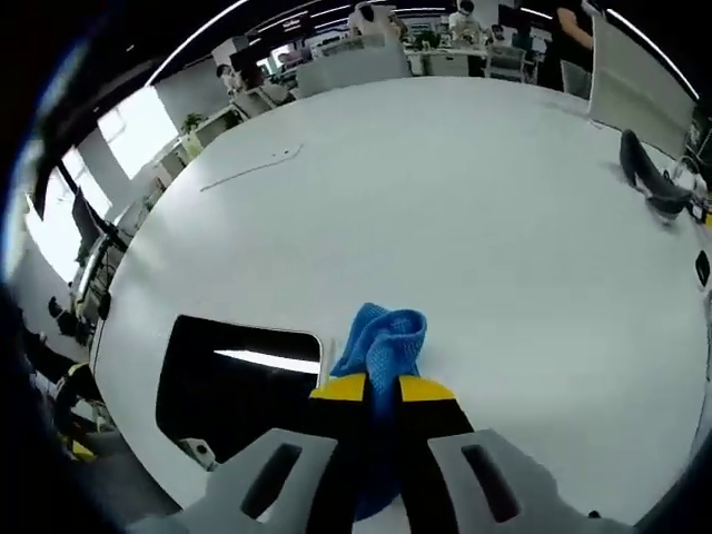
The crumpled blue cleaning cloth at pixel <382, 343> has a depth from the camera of 104 mm.
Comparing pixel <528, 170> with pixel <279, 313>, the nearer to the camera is pixel <279, 313>.
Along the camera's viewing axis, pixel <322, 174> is 321 mm out.
